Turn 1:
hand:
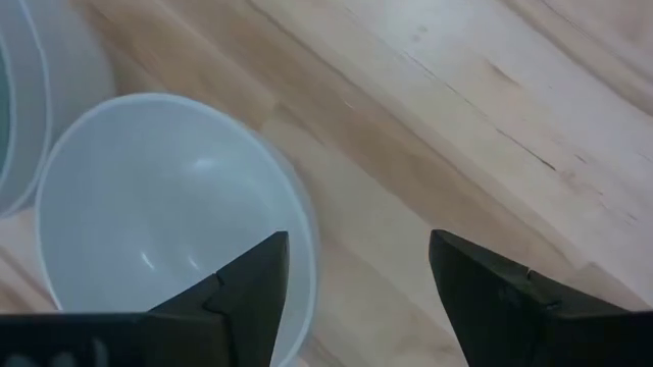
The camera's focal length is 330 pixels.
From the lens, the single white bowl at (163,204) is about 21 centimeters away.
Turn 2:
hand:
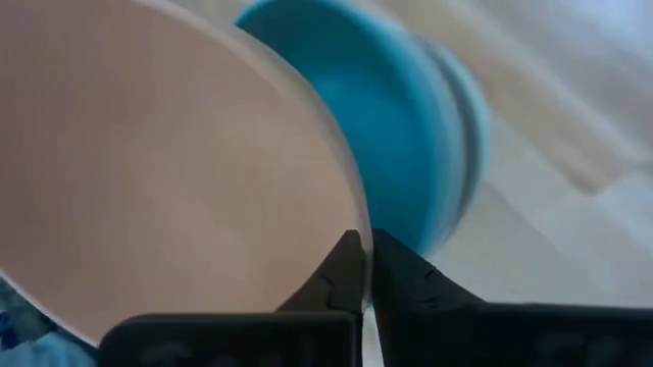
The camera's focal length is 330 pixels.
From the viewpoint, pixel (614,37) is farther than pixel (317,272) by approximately 15 centimeters.
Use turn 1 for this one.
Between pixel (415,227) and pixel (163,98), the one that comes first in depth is pixel (163,98).
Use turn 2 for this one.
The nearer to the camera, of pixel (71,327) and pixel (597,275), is pixel (71,327).
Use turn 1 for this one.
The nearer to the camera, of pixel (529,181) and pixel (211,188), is pixel (529,181).
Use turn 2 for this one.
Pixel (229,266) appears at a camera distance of 15 centimeters.
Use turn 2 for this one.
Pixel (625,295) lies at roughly 24 centimeters from the camera.
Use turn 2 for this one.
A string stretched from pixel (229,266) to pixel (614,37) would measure 28 centimeters.
